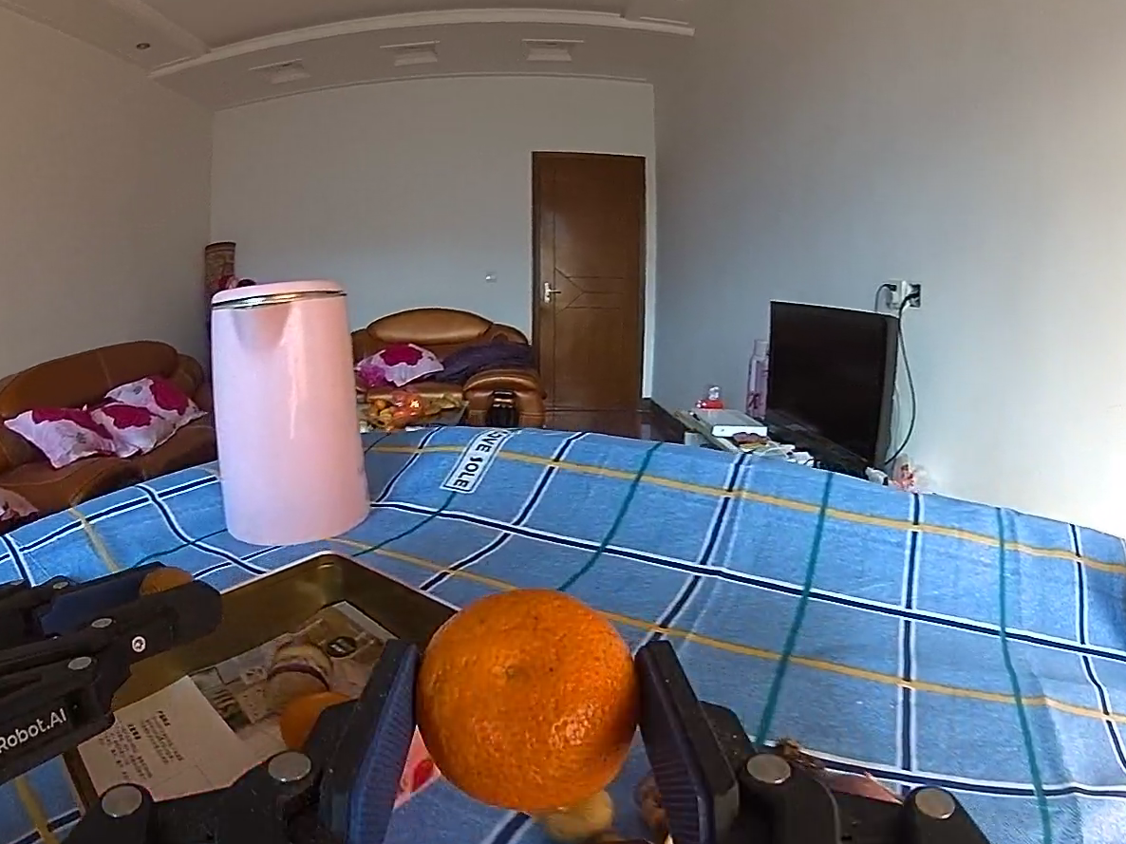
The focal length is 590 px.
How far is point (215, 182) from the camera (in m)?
3.68
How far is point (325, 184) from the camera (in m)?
3.79
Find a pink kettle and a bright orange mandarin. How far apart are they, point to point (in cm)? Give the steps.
Pink kettle: pixel (281, 345), depth ~ 41.3 cm
Bright orange mandarin: pixel (524, 683), depth ~ 10.1 cm
Offset in the image plane ~ 24.3 cm
Depth offset = 41.3 - 10.1 = 31.2 cm
Total distance = sqrt(offset in the image plane**2 + depth offset**2) = sqrt(24.3**2 + 31.2**2) = 39.5 cm
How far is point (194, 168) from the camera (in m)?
3.43
